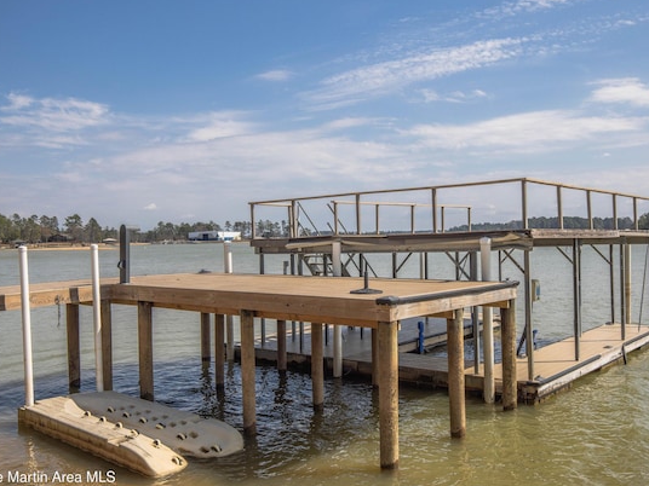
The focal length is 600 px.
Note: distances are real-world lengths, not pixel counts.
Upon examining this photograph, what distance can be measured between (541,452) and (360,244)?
6.81m

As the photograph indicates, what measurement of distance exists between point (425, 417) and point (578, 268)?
217 inches

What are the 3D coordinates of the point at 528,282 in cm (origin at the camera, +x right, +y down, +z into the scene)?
(437, 85, 1287)

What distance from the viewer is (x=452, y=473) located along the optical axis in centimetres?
932

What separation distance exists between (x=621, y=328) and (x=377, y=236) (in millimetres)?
8471

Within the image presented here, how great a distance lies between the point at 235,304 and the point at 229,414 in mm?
3246

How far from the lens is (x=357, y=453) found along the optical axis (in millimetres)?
10072

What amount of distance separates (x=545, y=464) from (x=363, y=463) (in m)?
2.93

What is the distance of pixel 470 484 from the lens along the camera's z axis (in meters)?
8.94

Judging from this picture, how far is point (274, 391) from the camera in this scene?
14.4 m

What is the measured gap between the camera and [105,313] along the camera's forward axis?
12.7 m

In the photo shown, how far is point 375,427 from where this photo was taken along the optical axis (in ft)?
37.7

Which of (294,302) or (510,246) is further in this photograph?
(510,246)

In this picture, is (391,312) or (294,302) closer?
(391,312)

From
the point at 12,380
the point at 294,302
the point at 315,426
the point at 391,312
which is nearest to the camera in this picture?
the point at 391,312

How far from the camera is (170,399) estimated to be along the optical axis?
13.9m

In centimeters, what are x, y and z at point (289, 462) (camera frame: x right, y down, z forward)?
(-57, 362, 980)

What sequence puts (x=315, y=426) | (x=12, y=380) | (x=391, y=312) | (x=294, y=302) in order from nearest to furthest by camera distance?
(x=391, y=312), (x=294, y=302), (x=315, y=426), (x=12, y=380)

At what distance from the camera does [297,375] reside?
631 inches

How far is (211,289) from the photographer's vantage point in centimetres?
1151

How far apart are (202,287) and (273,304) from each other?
2612 mm

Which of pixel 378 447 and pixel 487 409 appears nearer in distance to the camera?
pixel 378 447

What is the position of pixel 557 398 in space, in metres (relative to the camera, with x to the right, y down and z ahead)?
(5.06, 3.39, 13.07)
